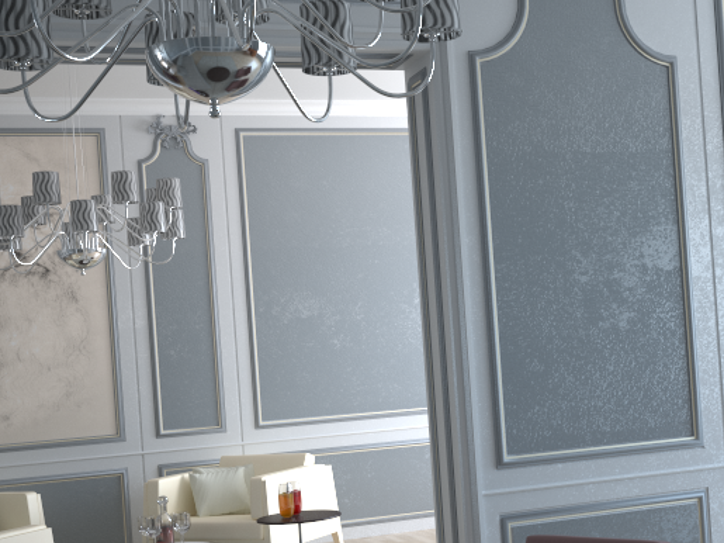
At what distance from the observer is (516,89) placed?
4366 millimetres

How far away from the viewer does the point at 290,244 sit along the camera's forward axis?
7.85 meters

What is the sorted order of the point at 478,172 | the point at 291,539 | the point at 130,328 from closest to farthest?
the point at 478,172
the point at 291,539
the point at 130,328

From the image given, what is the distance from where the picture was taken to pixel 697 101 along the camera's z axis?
456cm

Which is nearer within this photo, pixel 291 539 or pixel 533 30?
pixel 533 30

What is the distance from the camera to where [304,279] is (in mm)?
7855

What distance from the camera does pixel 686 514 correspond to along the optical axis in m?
4.42

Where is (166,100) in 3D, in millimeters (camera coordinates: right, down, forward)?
(-1146, -1008, 7642)

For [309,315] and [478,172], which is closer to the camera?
[478,172]

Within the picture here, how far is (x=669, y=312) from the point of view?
4.46 metres

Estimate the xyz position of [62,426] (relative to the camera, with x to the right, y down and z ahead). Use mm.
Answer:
(-1717, 902, 7406)

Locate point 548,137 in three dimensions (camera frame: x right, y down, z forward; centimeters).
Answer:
(66, -47, 439)

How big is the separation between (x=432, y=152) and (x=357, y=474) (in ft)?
12.8

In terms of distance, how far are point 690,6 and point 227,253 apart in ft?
12.7

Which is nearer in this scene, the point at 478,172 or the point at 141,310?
the point at 478,172

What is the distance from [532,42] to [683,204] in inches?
31.9

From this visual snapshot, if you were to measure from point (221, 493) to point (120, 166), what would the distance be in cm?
205

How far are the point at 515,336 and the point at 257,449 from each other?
370 cm

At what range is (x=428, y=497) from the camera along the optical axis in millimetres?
7960

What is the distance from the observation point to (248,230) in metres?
7.78

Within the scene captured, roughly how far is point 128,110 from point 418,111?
3.56 m

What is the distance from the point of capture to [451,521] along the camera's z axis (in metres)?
4.28

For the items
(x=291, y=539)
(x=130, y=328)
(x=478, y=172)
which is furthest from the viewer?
(x=130, y=328)
